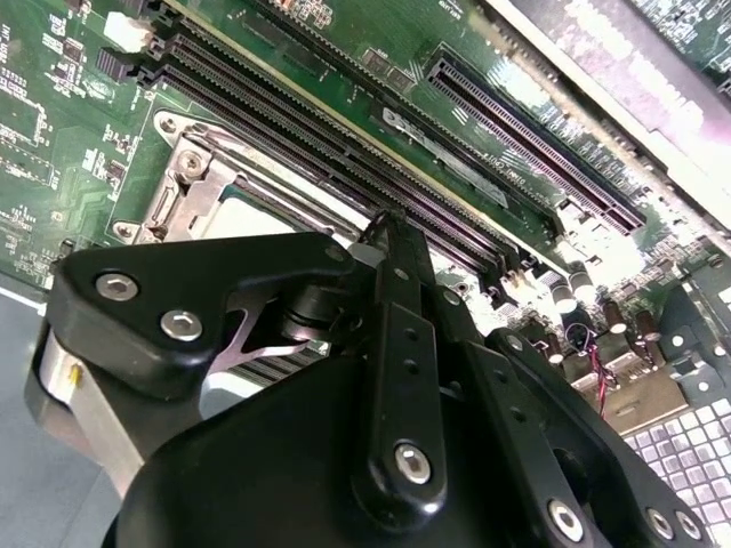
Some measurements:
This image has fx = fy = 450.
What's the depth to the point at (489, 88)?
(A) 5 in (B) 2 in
A
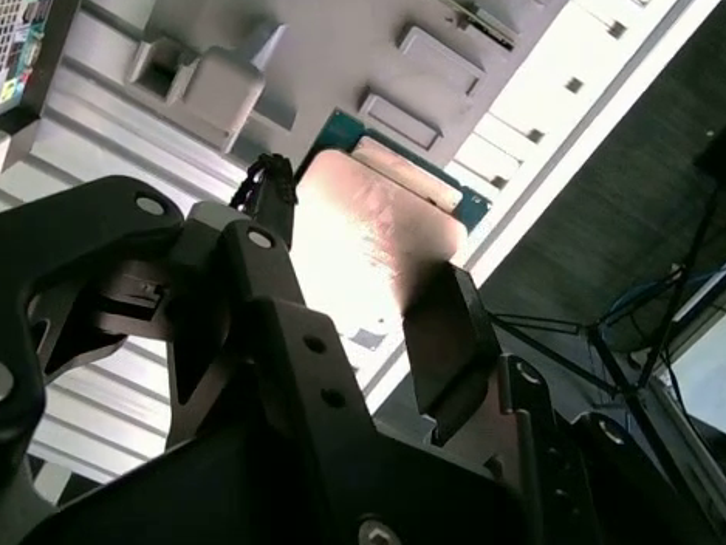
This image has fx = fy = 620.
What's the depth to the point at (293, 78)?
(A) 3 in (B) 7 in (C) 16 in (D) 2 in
C
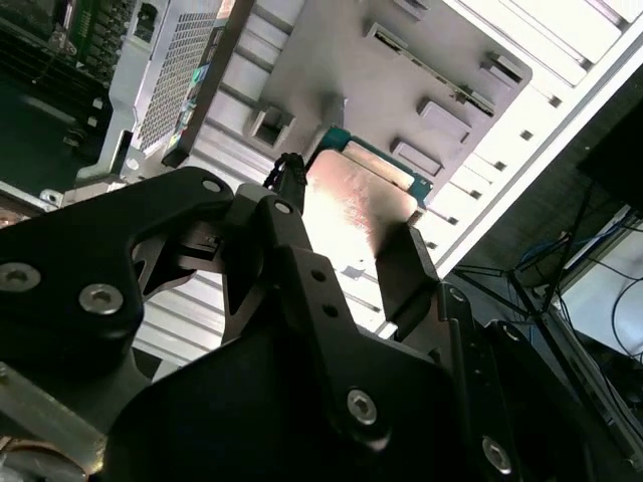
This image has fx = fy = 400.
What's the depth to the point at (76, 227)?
3 in
